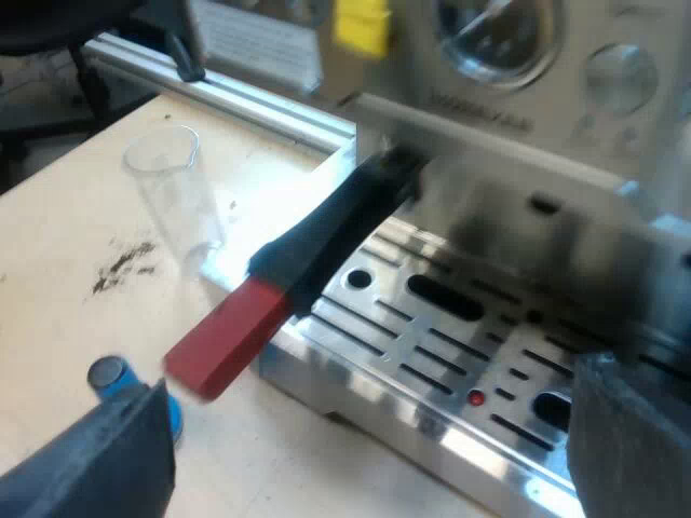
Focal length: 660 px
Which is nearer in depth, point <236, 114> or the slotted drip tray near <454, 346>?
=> The slotted drip tray near <454, 346>.
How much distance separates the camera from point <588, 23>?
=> Roughly 7.2 in.
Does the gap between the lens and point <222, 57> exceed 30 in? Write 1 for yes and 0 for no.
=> 0
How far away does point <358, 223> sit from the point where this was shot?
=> Roughly 11.1 in.
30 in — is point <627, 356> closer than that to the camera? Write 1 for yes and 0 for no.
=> 1
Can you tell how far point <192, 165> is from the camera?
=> Roughly 17.8 in.
